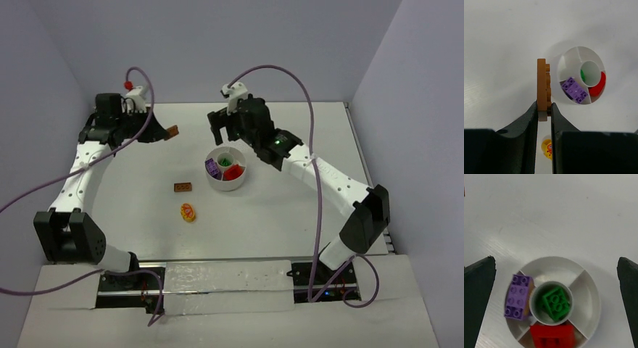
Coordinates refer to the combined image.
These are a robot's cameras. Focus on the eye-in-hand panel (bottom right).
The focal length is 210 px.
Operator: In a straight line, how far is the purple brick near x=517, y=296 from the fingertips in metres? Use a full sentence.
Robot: The purple brick near x=517, y=296 sits 0.191 m from the gripper's fingertips.
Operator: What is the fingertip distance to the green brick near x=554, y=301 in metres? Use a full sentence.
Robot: Measured at the fingertips, my distance to the green brick near x=554, y=301 is 0.210 m.
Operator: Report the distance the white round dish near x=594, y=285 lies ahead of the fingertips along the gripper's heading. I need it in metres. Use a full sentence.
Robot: Moving straight along its axis, the tool tip reaches the level of the white round dish near x=594, y=285 after 0.075 m.
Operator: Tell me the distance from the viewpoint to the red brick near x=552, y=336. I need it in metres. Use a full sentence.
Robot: Looking through the camera, the red brick near x=552, y=336 is about 0.286 m away.
